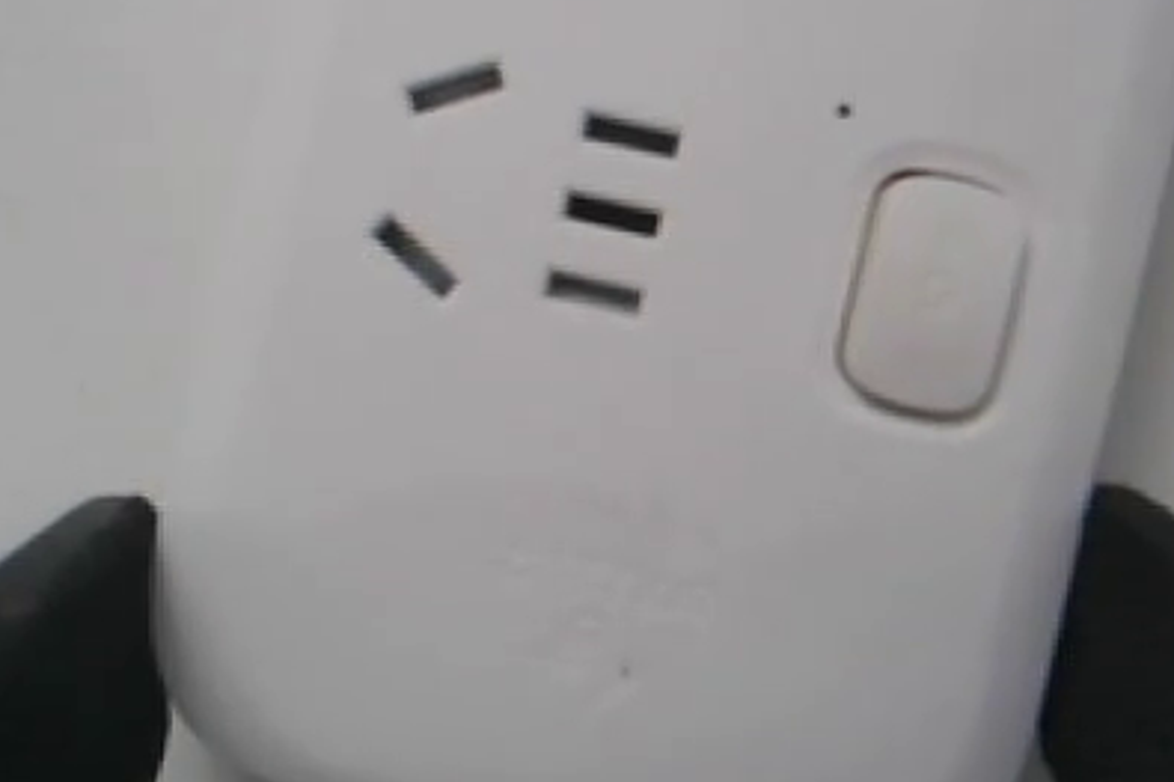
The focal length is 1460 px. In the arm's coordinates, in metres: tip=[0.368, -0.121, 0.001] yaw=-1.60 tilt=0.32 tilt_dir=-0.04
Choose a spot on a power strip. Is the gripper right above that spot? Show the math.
Power strip: at (670, 331)
Where the gripper would land: (615, 657)
Offset right in the picture ≈ 0.004 m
Offset up in the picture ≈ 0.028 m
Picture right, in the arm's axes = (cos(yaw), sin(yaw)) = (cos(-1.60), sin(-1.60)) = (-0.029, -1.000)
Picture up, in the arm's axes = (-sin(yaw), cos(yaw)) = (1.000, -0.029)
Move = offset right × picture right + offset up × picture up = 0.004 × (-0.029, -1.000) + 0.028 × (1.000, -0.029) = (0.028, -0.005) m
New position = tip + move = (0.368, -0.121) + (0.028, -0.005) = (0.396, -0.126) m
Length of the move = √(0.028² + (-0.005)²) = 0.028 m
Lined up (within 0.02 m)? 0.028 ≥ 0.02, so no
